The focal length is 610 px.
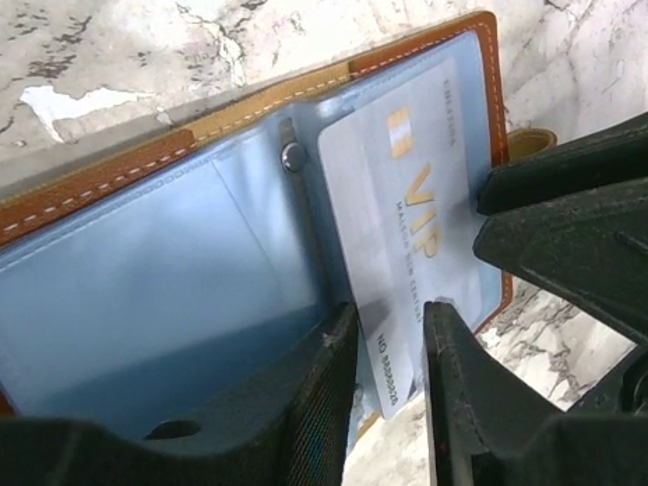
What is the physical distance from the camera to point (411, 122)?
0.480ft

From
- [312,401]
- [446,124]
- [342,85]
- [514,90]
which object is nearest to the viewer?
[312,401]

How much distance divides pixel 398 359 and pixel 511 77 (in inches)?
3.77

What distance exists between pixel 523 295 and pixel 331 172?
12.7cm

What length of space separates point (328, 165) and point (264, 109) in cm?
1.7

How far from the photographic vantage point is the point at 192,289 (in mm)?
121

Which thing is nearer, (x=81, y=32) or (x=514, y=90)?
(x=81, y=32)

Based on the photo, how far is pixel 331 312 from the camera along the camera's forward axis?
0.14 m

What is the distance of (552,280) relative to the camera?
15.3 cm

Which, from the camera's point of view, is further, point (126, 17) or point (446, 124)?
point (446, 124)

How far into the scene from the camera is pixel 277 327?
138 mm

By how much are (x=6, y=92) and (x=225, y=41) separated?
0.04 metres

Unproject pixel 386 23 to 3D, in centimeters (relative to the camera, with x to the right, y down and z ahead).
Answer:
(1.6, -5.4, 14.8)

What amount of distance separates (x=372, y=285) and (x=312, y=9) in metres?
0.07

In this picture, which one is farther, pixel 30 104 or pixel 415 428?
pixel 415 428

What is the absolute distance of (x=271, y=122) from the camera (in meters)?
0.13

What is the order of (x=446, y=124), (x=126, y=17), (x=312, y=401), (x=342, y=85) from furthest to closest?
(x=446, y=124)
(x=342, y=85)
(x=126, y=17)
(x=312, y=401)

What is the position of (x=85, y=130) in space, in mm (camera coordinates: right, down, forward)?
(-41, -19, 112)

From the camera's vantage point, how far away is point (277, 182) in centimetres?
13.0

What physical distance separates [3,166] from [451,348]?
0.262 feet

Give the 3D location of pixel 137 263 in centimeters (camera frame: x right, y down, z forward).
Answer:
(-3.2, 0.4, 11.2)

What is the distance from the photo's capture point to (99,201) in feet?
0.35

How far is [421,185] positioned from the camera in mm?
154
